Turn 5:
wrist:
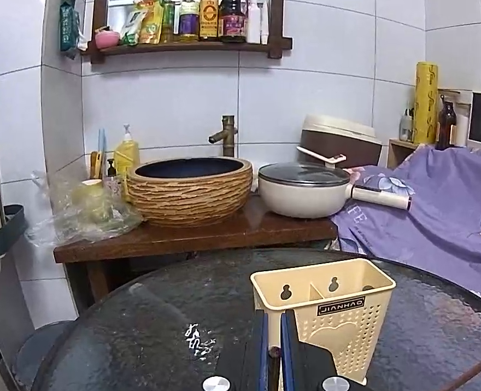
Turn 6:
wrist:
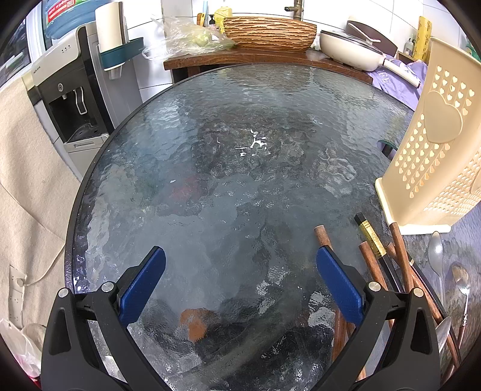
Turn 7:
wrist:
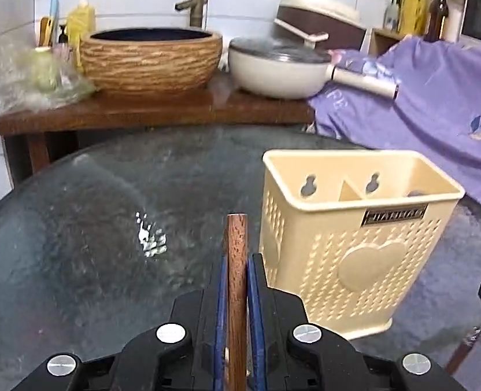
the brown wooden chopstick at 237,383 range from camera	10.9 cm
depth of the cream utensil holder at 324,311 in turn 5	30.1 cm
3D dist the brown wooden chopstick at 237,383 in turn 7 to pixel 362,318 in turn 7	21.0 cm
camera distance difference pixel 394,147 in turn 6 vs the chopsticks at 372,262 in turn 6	9.1 cm
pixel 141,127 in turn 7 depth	76.6 cm
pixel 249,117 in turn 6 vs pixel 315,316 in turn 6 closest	pixel 315,316 in turn 6
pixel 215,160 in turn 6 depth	17.0 cm
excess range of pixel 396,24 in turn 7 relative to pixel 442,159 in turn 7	40.1 cm
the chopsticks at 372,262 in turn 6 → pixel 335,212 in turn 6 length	5.1 cm
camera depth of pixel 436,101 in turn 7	89.3 cm
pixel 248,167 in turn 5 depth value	99.0 cm
